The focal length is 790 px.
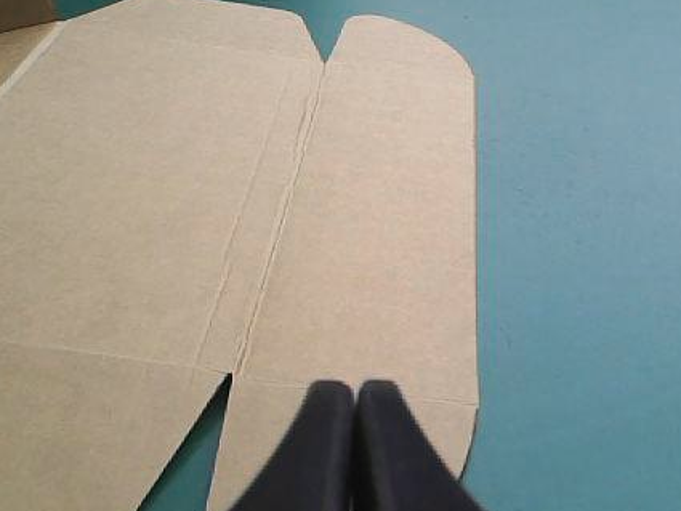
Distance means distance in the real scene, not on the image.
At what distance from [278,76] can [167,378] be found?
0.262 metres

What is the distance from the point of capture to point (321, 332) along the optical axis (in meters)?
0.351

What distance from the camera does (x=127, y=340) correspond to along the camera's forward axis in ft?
1.133

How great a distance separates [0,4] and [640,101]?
43.9 cm

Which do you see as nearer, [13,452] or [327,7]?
[13,452]

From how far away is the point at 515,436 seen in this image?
1.022 feet

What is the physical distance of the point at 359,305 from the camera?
14.33 inches

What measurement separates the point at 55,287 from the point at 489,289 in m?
0.202

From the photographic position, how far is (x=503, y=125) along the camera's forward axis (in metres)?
0.483

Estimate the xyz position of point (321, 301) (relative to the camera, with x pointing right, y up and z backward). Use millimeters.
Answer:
(-9, -21, -365)

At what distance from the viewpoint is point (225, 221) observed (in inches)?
16.06

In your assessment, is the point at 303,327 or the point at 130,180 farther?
the point at 130,180

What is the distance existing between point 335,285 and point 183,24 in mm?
299

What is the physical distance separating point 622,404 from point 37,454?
229 mm

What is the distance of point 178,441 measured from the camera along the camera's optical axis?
0.307 metres

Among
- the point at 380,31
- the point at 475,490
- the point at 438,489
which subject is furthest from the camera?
the point at 380,31

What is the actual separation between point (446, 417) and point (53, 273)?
0.196 metres

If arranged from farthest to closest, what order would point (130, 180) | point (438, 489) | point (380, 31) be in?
point (380, 31)
point (130, 180)
point (438, 489)

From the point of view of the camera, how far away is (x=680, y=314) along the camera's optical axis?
0.363 m

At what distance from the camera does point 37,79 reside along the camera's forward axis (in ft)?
1.692

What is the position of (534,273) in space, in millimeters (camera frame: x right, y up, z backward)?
(94, -8, -383)

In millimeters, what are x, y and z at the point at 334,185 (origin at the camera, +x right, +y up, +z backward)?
(-4, 39, -435)
